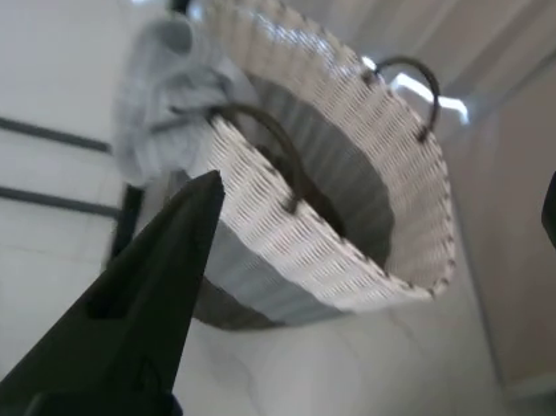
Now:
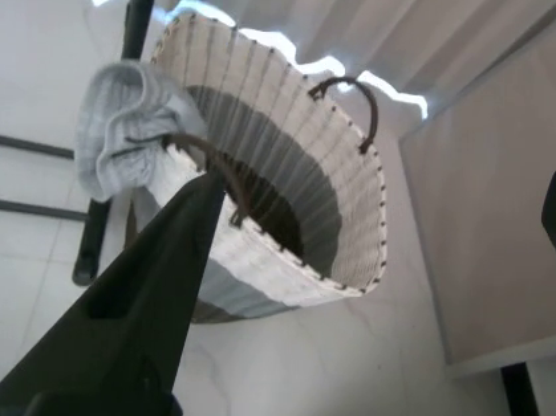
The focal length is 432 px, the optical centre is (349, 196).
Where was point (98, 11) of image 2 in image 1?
[135, 7]
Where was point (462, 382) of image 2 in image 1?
[514, 405]
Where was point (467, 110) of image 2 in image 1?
[515, 111]
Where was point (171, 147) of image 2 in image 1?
[218, 121]
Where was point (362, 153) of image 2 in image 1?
[420, 141]
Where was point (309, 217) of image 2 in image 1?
[355, 216]
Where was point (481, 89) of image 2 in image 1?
[529, 88]
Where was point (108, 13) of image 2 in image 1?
[144, 10]
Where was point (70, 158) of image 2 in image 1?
[104, 150]
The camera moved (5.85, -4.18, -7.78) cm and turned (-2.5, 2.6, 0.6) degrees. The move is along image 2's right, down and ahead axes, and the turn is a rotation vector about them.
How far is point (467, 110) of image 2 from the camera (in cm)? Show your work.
In image 1: (515, 111)
Lens distortion: small
Without the rotation = (515, 111) rotated by (2.5, -2.6, -0.6) degrees = (493, 91)
Disparity in x = 493 - 467 = 26 px
Pixels from centre = 493 - 349 = 144 px
Depth = (focal length * move right - pixels from centre * move ahead) / disparity = (432 * 5.85 - 144 * (-7.78)) / 26 = (2527.2 - (-1120.32)) / 26 = 3647.52 / 26 = 140.3 cm
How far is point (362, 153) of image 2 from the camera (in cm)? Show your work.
In image 1: (420, 141)
Lens distortion: small
Without the rotation = (420, 141) rotated by (2.5, -2.6, -0.6) degrees = (400, 121)
Disparity in x = 400 - 362 = 38 px
Pixels from centre = 400 - 349 = 51 px
Depth = (focal length * move right - pixels from centre * move ahead) / disparity = (432 * 5.85 - 51 * (-7.78)) / 38 = (2527.2 - (-396.78)) / 38 = 2923.98 / 38 = 76.9 cm
